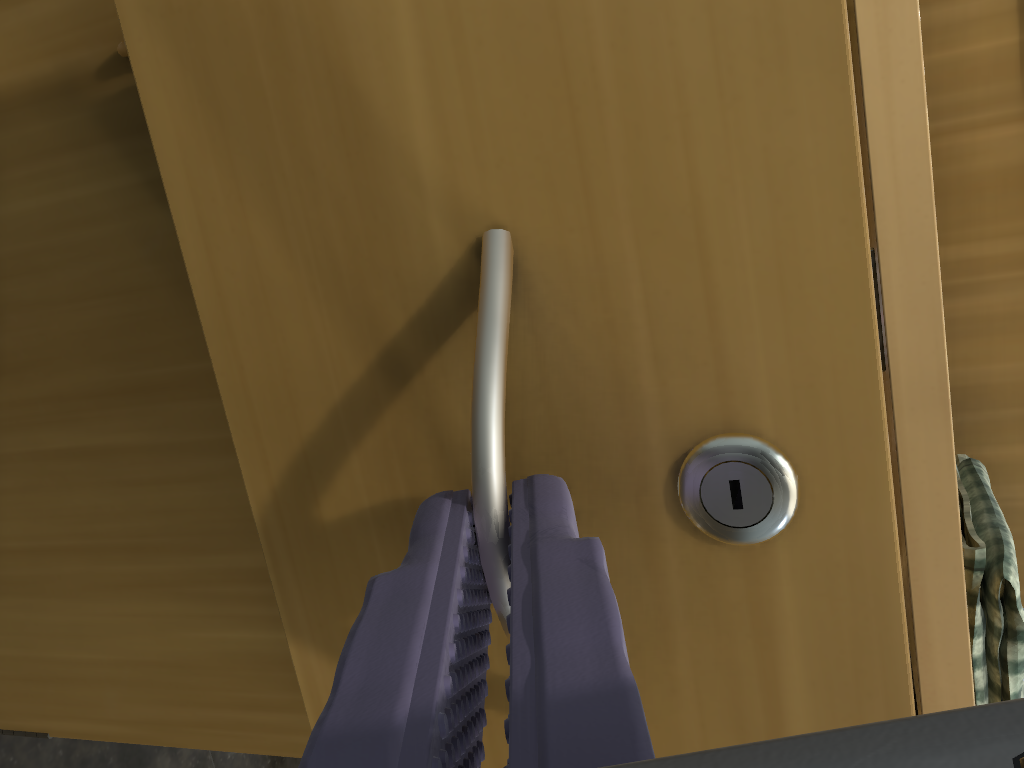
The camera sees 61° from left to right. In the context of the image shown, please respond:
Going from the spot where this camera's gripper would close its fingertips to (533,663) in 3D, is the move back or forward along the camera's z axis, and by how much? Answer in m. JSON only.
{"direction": "back", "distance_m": 0.074}

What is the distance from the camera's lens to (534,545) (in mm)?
143

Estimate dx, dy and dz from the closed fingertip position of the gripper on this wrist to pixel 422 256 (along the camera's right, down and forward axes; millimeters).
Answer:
(-18, -60, 10)

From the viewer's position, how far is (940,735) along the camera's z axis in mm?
67

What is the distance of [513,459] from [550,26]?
0.09 metres

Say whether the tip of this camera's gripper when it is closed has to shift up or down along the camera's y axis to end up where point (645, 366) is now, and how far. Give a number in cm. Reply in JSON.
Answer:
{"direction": "up", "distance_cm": 3.6}

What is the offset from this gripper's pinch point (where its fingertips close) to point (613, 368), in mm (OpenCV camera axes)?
(24, -35, 2)

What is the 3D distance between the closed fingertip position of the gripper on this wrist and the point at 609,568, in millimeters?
30

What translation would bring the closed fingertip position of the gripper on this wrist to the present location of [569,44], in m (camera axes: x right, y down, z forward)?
(0.013, -0.098, -0.013)

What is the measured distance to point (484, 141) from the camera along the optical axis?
0.18 metres

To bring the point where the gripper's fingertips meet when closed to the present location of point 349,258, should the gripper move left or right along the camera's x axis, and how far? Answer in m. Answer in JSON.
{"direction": "left", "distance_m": 0.035}

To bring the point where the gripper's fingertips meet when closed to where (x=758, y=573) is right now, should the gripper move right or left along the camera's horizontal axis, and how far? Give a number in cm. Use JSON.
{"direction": "right", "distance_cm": 5.5}

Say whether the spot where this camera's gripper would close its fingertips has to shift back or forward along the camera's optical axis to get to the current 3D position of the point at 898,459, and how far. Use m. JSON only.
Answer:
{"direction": "forward", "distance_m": 0.116}

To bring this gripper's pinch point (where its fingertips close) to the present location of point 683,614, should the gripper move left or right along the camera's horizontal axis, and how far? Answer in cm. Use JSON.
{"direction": "right", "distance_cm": 4.1}

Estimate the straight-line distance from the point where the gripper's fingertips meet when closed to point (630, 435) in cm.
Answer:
3.5

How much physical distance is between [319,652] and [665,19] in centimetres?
17.8

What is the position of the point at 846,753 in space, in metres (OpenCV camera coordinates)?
(0.026, 0.028, 0.067)

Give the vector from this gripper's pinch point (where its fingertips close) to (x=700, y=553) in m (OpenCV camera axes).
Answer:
(0.043, 0.005, 0.006)

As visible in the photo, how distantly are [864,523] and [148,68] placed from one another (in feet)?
0.62

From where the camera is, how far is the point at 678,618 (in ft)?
0.64
